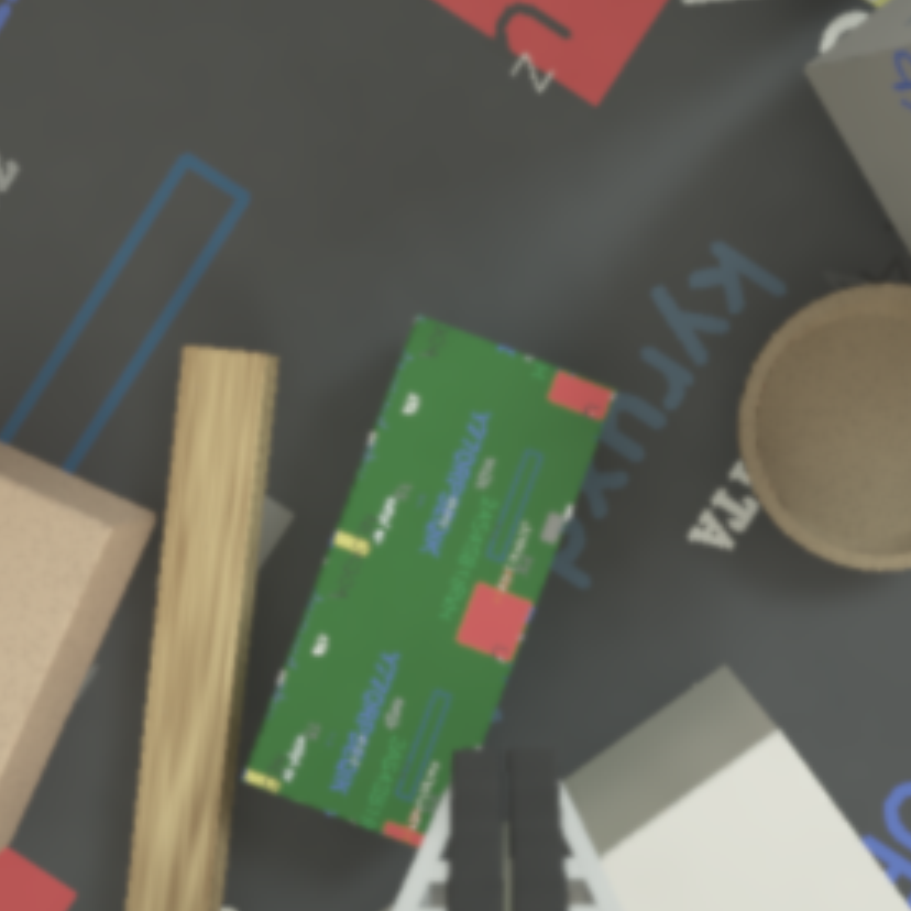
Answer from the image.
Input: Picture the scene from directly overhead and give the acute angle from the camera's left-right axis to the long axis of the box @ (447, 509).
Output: 69 deg
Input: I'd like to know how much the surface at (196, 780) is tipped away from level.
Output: 0 deg
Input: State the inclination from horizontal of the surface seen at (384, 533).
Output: 0 deg
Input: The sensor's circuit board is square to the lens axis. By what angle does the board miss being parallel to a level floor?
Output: 5 deg
